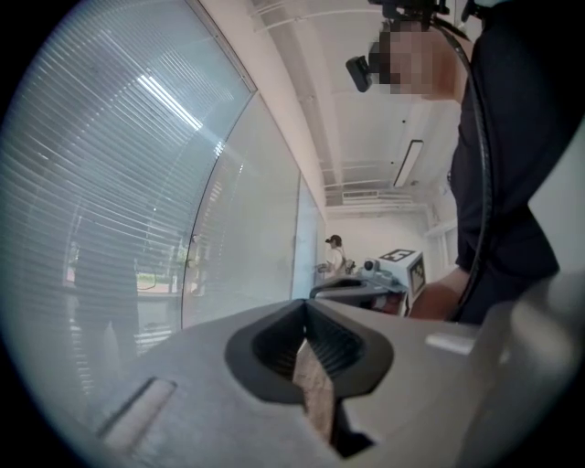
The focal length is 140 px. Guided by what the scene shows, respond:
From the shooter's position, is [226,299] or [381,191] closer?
[226,299]

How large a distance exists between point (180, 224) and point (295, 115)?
5.820 ft

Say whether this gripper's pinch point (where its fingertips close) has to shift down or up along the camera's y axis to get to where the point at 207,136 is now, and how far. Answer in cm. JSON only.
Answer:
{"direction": "up", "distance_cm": 47.7}

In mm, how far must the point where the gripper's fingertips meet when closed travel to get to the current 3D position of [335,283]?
97

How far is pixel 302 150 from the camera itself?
162.7cm

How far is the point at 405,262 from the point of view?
17.2 centimetres

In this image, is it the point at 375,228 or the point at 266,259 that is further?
the point at 375,228

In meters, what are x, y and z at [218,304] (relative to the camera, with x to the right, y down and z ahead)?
(-0.356, 0.336, 0.540)

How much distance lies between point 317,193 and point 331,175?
966 mm

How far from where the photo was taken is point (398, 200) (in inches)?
113.59

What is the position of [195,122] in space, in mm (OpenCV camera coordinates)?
(-422, -461, 410)

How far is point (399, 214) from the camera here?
3004 millimetres

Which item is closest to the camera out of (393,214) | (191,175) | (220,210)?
(191,175)

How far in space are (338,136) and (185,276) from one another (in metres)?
2.677

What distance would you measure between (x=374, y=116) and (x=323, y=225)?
87.39 inches

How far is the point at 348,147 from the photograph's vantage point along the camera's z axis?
2232 mm

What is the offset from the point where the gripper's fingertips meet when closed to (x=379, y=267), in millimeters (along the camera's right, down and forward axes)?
(135, 8, 101)

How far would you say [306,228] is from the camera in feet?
5.980

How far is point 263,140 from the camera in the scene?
0.881 m

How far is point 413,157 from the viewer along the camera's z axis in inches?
58.01

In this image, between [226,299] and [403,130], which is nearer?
[226,299]

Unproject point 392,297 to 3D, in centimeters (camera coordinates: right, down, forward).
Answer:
(13.6, 9.3, 16.0)

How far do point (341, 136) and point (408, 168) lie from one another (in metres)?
1.221

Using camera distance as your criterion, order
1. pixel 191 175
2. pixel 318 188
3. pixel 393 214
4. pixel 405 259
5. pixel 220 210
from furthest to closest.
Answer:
1. pixel 393 214
2. pixel 318 188
3. pixel 220 210
4. pixel 191 175
5. pixel 405 259

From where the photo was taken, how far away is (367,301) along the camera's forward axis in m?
0.155

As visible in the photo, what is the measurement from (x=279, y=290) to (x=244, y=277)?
18.86 inches

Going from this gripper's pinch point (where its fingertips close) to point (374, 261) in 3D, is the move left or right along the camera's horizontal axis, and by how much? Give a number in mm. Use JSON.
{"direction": "right", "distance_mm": 126}
